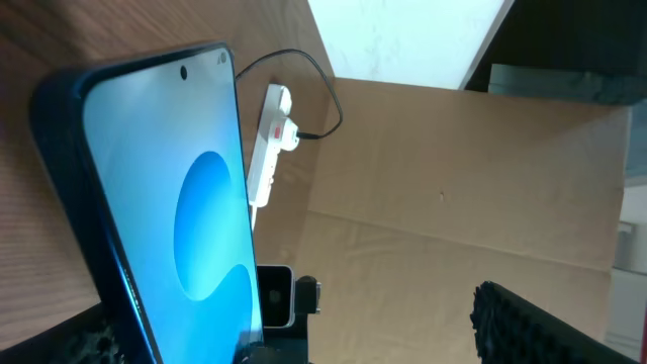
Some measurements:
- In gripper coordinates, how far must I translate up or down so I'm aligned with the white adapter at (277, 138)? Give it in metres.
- 0.095 m down
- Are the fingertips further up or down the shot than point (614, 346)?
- up
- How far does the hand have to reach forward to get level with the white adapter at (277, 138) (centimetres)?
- 43.2 cm
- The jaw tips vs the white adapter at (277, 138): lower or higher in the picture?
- lower
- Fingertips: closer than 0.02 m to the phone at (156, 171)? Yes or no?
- no
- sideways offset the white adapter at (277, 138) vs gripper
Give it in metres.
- 0.078 m to the left
